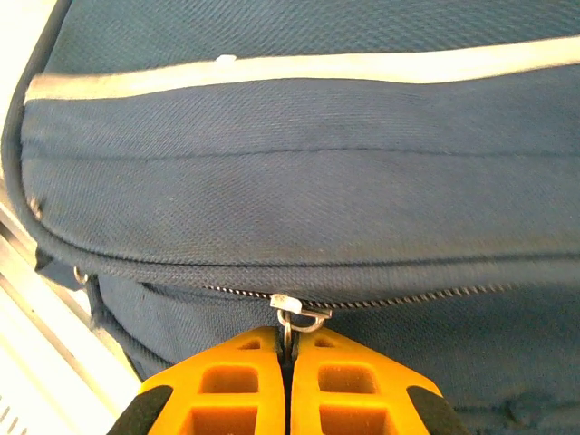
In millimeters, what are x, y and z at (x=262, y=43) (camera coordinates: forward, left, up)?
(102, 7, 50)

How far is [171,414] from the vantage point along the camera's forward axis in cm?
5.5

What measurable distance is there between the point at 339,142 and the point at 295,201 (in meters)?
0.019

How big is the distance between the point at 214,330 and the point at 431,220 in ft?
0.225

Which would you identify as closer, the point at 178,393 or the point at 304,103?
the point at 178,393

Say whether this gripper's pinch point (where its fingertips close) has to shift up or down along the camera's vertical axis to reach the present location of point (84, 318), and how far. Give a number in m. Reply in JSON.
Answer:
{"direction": "down", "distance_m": 0.036}

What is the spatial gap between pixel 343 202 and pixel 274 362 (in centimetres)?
3.8

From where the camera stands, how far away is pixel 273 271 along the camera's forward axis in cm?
7.9

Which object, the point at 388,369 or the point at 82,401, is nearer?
the point at 388,369

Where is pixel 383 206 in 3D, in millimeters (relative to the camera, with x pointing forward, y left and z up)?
(83, -22, 2)

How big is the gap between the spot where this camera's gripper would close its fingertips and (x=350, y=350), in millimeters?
22

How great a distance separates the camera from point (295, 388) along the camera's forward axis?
6.3 cm

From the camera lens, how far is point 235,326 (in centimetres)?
10.3

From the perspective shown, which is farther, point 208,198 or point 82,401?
point 82,401

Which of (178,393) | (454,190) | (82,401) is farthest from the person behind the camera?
(82,401)

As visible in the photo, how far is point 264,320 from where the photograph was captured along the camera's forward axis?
9.8 centimetres

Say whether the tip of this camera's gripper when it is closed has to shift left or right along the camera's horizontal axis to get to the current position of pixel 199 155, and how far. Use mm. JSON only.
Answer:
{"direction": "left", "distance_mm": 24}

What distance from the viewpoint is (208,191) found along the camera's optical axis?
0.089 meters

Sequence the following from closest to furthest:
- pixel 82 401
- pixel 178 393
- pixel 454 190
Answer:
pixel 178 393
pixel 454 190
pixel 82 401

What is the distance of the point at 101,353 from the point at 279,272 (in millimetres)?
214

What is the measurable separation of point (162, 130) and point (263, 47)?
0.037 meters

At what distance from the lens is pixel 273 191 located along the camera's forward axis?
0.281 feet

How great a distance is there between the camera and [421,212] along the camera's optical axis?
0.268 ft

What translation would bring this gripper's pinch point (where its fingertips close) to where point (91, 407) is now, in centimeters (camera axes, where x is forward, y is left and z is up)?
(14.0, 13.1, -9.3)

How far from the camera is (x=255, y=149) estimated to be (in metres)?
0.091

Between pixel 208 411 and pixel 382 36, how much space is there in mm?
101

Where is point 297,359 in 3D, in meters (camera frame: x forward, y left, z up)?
(0.072, -0.002, -0.029)
